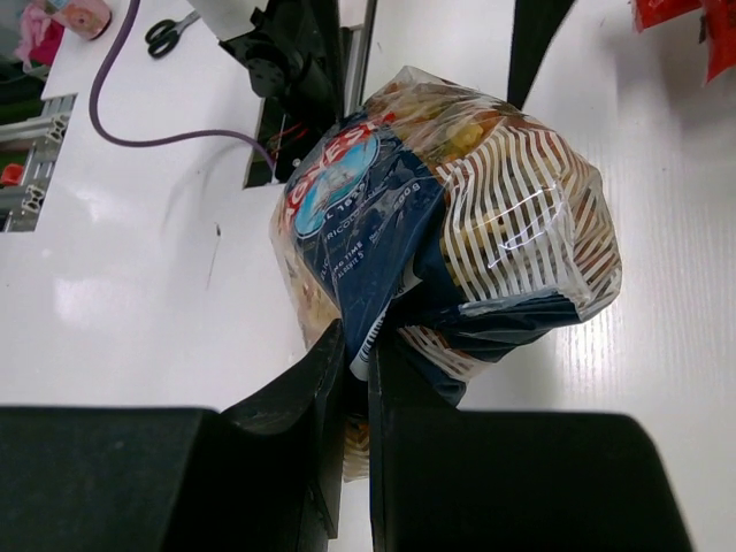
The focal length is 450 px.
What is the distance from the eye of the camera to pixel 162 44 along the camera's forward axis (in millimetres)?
675

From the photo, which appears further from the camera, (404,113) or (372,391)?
(404,113)

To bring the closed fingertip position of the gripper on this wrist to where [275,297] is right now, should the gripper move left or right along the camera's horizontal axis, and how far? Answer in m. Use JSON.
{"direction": "left", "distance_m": 0.103}

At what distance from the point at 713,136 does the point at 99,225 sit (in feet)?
2.323

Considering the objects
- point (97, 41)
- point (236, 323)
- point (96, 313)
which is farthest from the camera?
point (97, 41)

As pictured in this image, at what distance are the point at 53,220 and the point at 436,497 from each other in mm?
799

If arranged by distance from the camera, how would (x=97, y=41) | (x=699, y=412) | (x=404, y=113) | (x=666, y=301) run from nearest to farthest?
(x=404, y=113) → (x=699, y=412) → (x=666, y=301) → (x=97, y=41)

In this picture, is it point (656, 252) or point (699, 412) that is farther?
point (656, 252)

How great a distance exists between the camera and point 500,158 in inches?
4.91

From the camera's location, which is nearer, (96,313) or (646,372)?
(646,372)

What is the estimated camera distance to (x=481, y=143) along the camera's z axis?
0.130m

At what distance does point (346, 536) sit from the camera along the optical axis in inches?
14.92

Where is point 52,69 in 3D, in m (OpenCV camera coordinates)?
(-0.571, -0.356, 0.781)

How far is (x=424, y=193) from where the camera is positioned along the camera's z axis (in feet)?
0.415

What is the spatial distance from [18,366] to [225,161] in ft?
1.290

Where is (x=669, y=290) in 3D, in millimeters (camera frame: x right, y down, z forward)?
(227, 14, 348)

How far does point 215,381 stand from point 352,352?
15.91 inches

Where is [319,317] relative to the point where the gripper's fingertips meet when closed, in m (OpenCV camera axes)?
(-0.015, -0.003, 0.011)

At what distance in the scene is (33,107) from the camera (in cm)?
78.5

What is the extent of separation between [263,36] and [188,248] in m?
0.268

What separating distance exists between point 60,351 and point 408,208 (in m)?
0.623

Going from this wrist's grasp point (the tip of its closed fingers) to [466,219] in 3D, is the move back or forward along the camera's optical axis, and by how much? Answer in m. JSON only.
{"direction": "back", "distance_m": 0.029}

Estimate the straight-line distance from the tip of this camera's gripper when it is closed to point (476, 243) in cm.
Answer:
5.2

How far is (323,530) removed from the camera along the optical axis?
75mm

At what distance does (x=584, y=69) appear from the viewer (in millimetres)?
424

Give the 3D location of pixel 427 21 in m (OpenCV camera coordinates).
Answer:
(0.055, -0.285, 0.508)

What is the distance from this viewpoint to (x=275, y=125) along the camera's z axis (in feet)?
1.791
